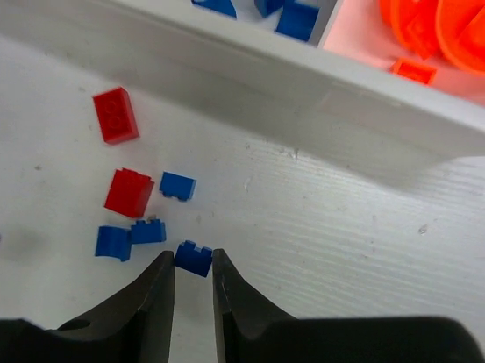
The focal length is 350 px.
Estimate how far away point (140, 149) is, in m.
0.178
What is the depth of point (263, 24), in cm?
16.1
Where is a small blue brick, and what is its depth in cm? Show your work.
Position in the image: (194, 255)
Opposite edges: (188, 271), (197, 247)
Size in pixels = √((197 - 188)² + (271 - 247)²) = 26 px
Real size ≈ 1.1 cm
Distance from the camera = focal length × real size / size in pixels = 350 × 1.1 / 26 = 14.8 cm
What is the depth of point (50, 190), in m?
0.187
